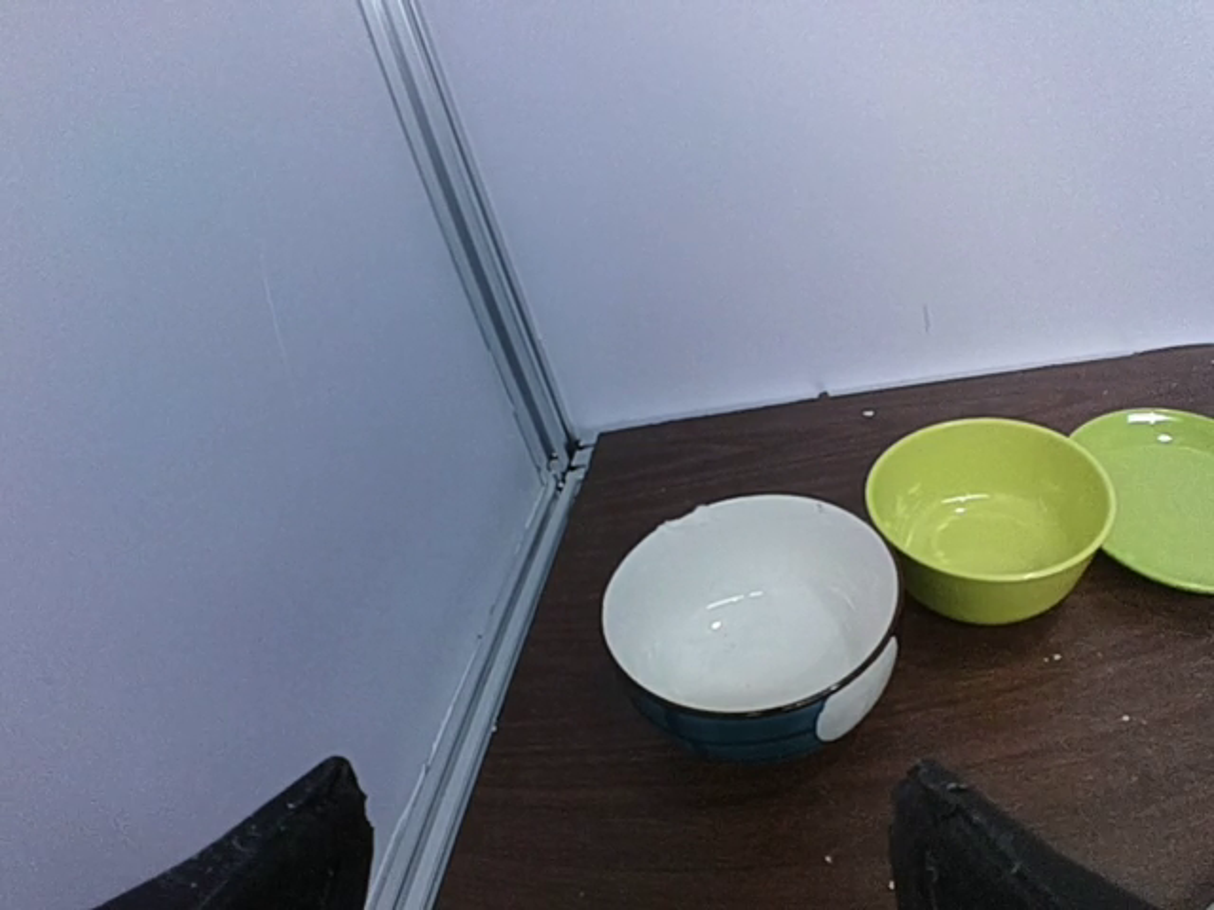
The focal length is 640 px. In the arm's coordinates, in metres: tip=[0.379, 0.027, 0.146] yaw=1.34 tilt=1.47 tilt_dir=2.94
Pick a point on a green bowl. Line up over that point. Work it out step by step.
Green bowl: pixel (987, 514)
Going straight down, the gripper lands: below the image
Gap right in the image ≈ 0.153 m
Gap up in the image ≈ 0.182 m
Image right, in the arm's axes = (cos(yaw), sin(yaw)) = (cos(1.34), sin(1.34)) = (0.229, 0.973)
Image up, in the arm's axes = (-sin(yaw), cos(yaw)) = (-0.973, 0.229)
Move = gap right * image right + gap up * image up = 0.153 * (0.229, 0.973) + 0.182 * (-0.973, 0.229) = (-0.142, 0.191) m
Target = tip + move = (0.379, 0.027) + (-0.142, 0.191) = (0.237, 0.218) m
Distance to move = sqrt((-0.142)^2 + 0.191^2) = 0.238 m
Lined up before the move (within 0.02 m)? 0.238 >= 0.02, so no
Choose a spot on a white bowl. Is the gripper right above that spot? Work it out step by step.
White bowl: pixel (750, 607)
Going straight down, the gripper lands: below the image
Gap right in the image ≈ 0.026 m
Gap up in the image ≈ 0.152 m
Image right, in the arm's axes = (cos(yaw), sin(yaw)) = (cos(1.34), sin(1.34)) = (0.229, 0.973)
Image up, in the arm's axes = (-sin(yaw), cos(yaw)) = (-0.973, 0.229)
Move = gap right * image right + gap up * image up = 0.026 * (0.229, 0.973) + 0.152 * (-0.973, 0.229) = (-0.142, 0.060) m
Target = tip + move = (0.379, 0.027) + (-0.142, 0.060) = (0.237, 0.087) m
Distance to move = sqrt((-0.142)^2 + 0.060^2) = 0.154 m
Lined up (within 0.02 m)? 0.154 >= 0.02, so no
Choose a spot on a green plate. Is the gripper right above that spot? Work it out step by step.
Green plate: pixel (1158, 493)
Going straight down, the gripper lands: below the image
Gap right in the image ≈ 0.261 m
Gap up in the image ≈ 0.168 m
Image right, in the arm's axes = (cos(yaw), sin(yaw)) = (cos(1.34), sin(1.34)) = (0.229, 0.973)
Image up, in the arm's axes = (-sin(yaw), cos(yaw)) = (-0.973, 0.229)
Move = gap right * image right + gap up * image up = 0.261 * (0.229, 0.973) + 0.168 * (-0.973, 0.229) = (-0.104, 0.292) m
Target = tip + move = (0.379, 0.027) + (-0.104, 0.292) = (0.275, 0.319) m
Distance to move = sqrt((-0.104)^2 + 0.292^2) = 0.310 m
Lined up (within 0.02 m)? 0.310 >= 0.02, so no
